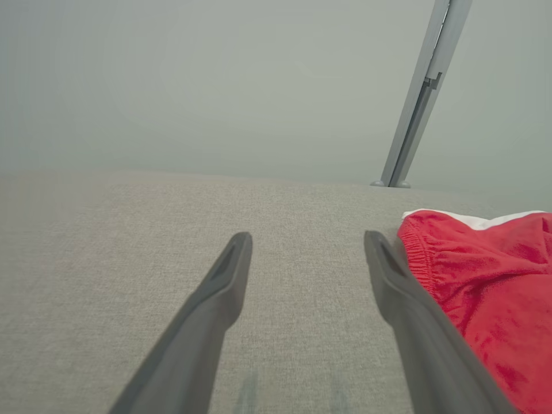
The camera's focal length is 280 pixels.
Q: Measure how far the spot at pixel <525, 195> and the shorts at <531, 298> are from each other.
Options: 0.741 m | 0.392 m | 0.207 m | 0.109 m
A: 0.741 m
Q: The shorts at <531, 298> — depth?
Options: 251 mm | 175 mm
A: 175 mm
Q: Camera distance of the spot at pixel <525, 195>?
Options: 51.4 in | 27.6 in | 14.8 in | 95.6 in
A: 27.6 in
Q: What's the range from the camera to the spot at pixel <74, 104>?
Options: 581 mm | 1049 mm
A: 581 mm
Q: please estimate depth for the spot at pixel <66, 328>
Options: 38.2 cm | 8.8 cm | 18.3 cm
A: 18.3 cm
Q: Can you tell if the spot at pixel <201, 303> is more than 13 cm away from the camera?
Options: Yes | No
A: No
